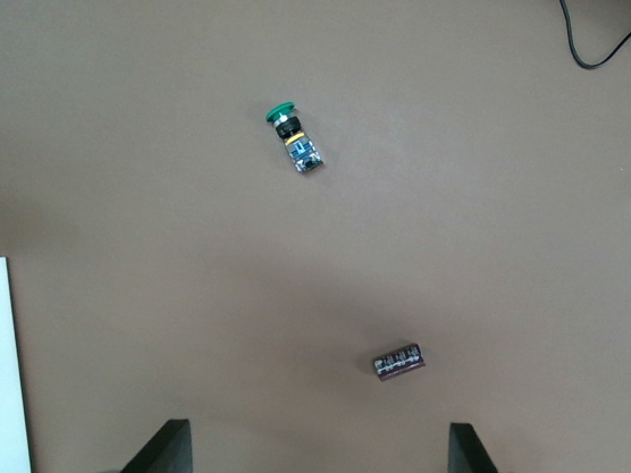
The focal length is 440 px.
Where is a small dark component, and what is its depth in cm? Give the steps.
Pixel: (402, 360)
Endpoints: (374, 370), (420, 353)
Size in pixels = sqrt((420 - 374)**2 + (370 - 353)**2) = 49 px
Real size ~ 6.2 cm
Depth = focal length * real size / size in pixels = 440 * 6.2 / 49 = 55.7 cm
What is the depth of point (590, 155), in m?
0.537
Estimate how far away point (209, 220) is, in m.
0.556
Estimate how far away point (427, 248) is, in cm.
55.8
